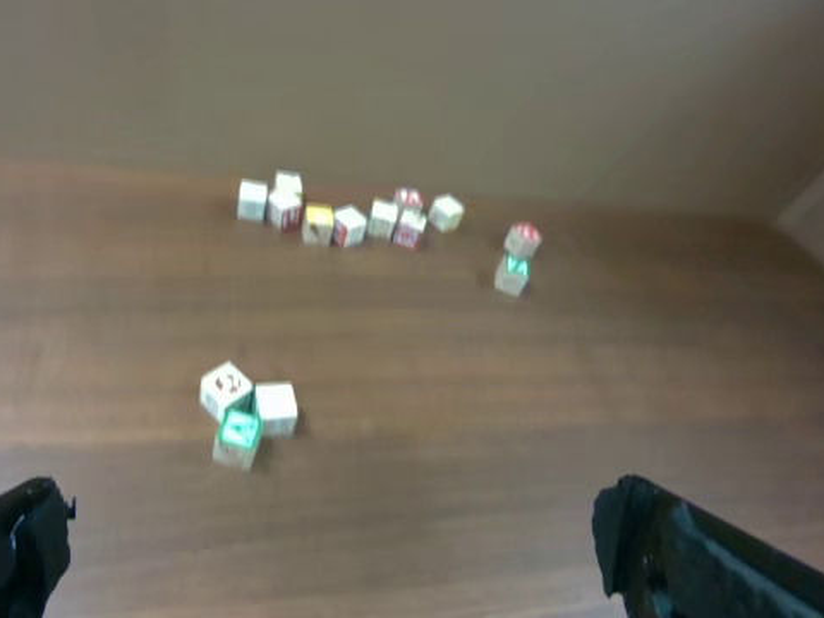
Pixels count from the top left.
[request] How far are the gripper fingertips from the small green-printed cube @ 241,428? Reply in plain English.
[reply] Approximately 0.331 m.
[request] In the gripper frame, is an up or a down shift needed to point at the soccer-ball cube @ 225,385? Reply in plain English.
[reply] To aim directly at the soccer-ball cube @ 225,385, the end effector must shift, in its own frame, down.
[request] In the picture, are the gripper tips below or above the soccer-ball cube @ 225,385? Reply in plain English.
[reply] The gripper tips appear below the soccer-ball cube @ 225,385 in the picture.
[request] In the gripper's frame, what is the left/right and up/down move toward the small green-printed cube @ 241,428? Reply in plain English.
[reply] The gripper should go 0.073 m left and 0.189 m down.
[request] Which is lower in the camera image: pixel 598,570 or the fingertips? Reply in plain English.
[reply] In the camera image, pixel 598,570 appears lower than the fingertips.
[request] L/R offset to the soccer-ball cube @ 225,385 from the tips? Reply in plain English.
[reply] From here, 0.089 m left.
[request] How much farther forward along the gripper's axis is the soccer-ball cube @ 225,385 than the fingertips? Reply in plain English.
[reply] It's 0.297 m.
